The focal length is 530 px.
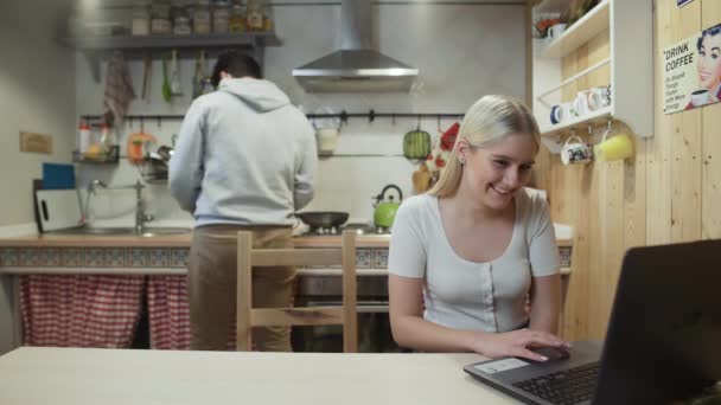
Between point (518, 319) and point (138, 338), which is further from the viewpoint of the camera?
point (138, 338)

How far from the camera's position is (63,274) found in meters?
2.26

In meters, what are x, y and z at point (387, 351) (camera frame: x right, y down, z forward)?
(0.12, 0.67, 2.38)

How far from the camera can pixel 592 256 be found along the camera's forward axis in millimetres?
1903

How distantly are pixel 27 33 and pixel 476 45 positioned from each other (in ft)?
7.23

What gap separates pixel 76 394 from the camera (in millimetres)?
792

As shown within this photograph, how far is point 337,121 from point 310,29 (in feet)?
1.68

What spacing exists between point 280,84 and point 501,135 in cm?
191

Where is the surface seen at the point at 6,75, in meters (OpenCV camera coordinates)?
(-1.58, -0.57, 2.34)

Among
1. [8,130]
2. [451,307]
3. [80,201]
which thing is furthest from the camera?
[80,201]

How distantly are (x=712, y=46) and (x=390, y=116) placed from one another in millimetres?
1714

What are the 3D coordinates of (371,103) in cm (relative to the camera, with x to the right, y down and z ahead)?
(6, -52, 278)

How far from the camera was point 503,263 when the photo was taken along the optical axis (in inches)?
44.8

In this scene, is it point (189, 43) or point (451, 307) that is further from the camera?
point (189, 43)

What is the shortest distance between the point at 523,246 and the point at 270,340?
1.07 meters

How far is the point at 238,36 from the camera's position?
2600 mm

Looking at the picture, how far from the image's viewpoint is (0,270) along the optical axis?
2.24m

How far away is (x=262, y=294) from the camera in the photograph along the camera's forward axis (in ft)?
6.24

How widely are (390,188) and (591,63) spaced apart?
3.91 feet

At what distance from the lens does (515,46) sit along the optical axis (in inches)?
108

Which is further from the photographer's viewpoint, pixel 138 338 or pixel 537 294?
pixel 138 338

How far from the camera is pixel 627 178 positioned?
1.61 meters

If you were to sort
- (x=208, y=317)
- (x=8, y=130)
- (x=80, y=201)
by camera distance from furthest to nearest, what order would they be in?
(x=80, y=201)
(x=8, y=130)
(x=208, y=317)
